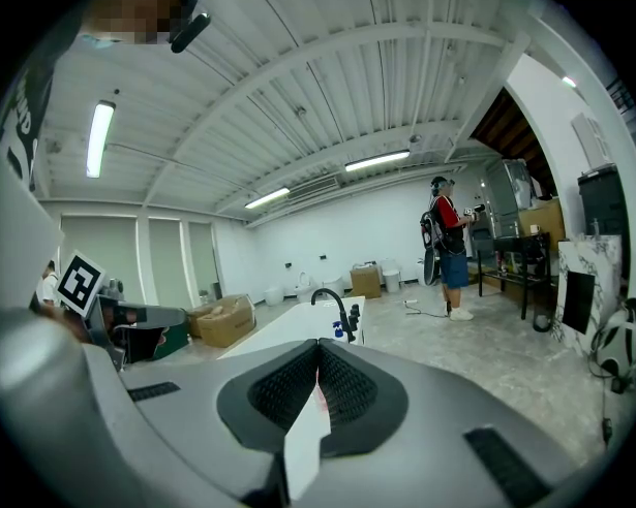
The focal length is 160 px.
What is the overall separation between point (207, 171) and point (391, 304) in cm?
416.3

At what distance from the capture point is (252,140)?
2.037m

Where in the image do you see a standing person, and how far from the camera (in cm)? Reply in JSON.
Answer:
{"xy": [448, 255], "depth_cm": 143.0}

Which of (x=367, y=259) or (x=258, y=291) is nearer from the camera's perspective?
(x=367, y=259)

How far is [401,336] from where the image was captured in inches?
61.29

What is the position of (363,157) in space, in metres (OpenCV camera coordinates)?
(0.979, -2.107, 3.029)

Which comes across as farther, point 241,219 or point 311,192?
point 241,219

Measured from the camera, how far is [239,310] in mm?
2394

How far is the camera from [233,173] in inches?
106.26

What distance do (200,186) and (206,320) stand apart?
2.629 meters

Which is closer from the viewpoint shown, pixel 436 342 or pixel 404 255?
pixel 436 342

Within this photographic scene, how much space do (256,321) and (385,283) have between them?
117.12 inches

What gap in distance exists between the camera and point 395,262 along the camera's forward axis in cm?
353.6

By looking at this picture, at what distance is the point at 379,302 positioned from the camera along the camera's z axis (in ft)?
9.478

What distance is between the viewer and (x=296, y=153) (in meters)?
2.590

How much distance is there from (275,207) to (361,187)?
2.441 meters

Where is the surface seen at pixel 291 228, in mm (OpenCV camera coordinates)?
(-802, -757, 4600)

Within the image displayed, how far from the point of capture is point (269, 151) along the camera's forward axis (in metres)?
2.371
